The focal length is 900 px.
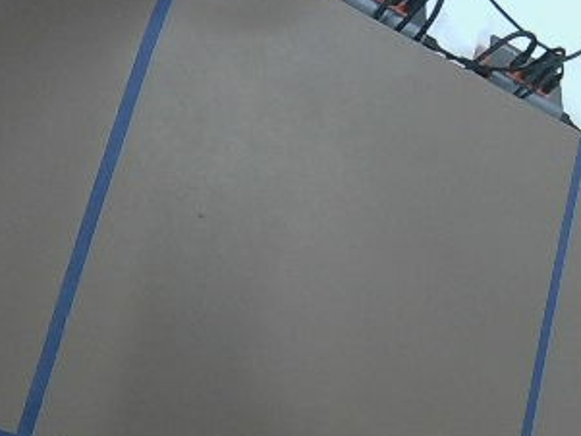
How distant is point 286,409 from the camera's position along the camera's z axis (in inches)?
25.33

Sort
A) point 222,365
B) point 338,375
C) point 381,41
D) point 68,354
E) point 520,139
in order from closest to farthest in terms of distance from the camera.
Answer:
point 68,354
point 222,365
point 338,375
point 381,41
point 520,139

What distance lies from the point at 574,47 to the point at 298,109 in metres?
0.435

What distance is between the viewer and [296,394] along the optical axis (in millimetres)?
650

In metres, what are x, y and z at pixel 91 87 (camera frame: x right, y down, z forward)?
(-0.137, -0.090, 0.625)

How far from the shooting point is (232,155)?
665 mm

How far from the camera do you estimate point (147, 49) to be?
650mm

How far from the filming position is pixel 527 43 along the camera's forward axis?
0.953 meters

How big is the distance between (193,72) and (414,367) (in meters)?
0.282

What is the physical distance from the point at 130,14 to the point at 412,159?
0.824 feet

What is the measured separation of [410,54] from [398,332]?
23.2cm

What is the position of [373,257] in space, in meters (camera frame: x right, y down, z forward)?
(0.065, 0.031, 0.704)

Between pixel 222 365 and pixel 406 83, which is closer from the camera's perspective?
pixel 222 365

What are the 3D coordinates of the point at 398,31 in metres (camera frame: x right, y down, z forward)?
(0.098, -0.169, 0.833)

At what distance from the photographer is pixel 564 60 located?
915 millimetres

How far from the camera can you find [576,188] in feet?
2.687

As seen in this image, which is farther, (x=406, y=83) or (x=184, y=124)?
(x=406, y=83)

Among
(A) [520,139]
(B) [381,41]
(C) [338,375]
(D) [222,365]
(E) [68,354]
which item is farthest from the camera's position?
(A) [520,139]

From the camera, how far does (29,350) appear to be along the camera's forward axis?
569 millimetres

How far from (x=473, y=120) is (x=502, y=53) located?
169 mm

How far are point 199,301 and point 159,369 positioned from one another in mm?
56

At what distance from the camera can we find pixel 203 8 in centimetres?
67.7

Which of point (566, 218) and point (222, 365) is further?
point (566, 218)
